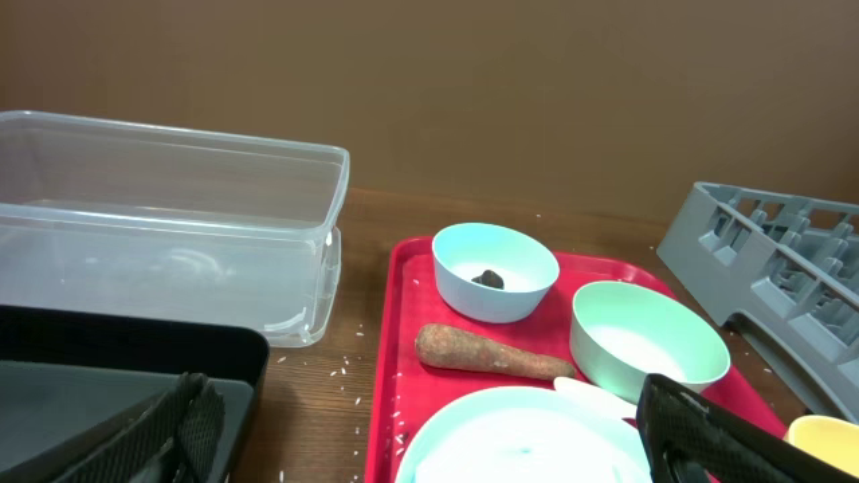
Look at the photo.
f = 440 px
Distance from the fingertips to the red tray at (416, 388): 9 in.
From the current fingertip position, the small yellow cup at (822, 435) is reached by moving 8 in to the right, 5 in down and 4 in forward.
